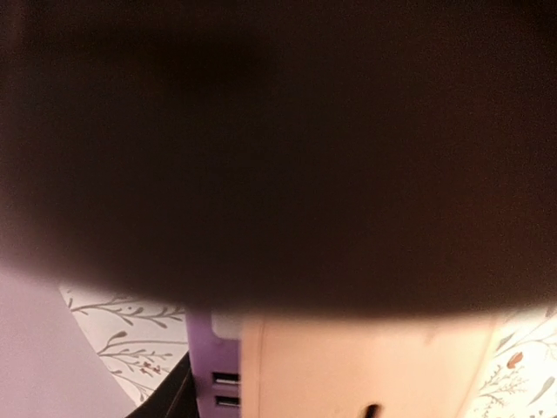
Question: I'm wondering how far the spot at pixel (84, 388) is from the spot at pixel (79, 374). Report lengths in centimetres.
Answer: 1 centimetre

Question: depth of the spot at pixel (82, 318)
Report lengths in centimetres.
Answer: 12 centimetres

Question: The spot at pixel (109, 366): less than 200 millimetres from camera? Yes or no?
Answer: yes

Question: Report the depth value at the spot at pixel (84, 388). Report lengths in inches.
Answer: 5 inches

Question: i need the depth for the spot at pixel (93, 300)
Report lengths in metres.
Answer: 0.12 metres

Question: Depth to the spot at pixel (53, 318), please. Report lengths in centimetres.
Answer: 13 centimetres

